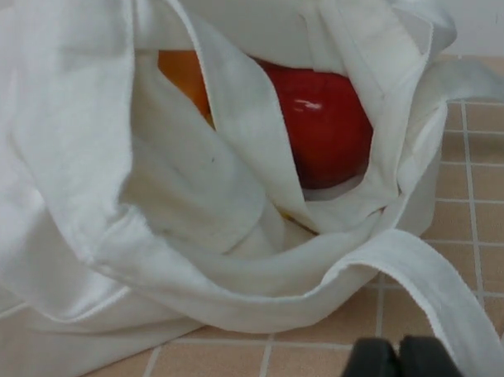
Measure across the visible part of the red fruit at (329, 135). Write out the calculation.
Real size ~ 6.4 cm
Edges: (305, 69), (345, 180)
Size in pixels = sqrt((345 - 305)**2 + (180 - 69)**2) = 118 px
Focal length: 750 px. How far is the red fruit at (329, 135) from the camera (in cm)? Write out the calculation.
Distance from the camera = focal length * real size / size in pixels = 750 * 6.4 / 118 = 40.7 cm
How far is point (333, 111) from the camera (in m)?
0.39
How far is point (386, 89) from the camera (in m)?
0.39
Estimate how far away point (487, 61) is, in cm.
60.6
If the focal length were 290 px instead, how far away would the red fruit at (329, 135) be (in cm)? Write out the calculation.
Distance from the camera = focal length * real size / size in pixels = 290 * 6.4 / 118 = 15.7 cm
